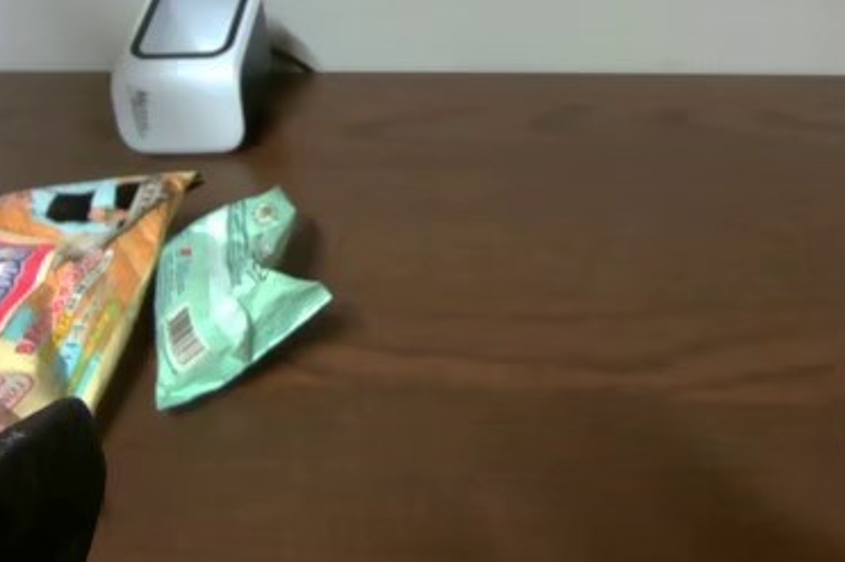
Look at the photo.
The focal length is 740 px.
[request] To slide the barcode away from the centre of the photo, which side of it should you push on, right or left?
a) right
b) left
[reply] a
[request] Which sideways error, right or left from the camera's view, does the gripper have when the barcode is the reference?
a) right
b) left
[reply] a
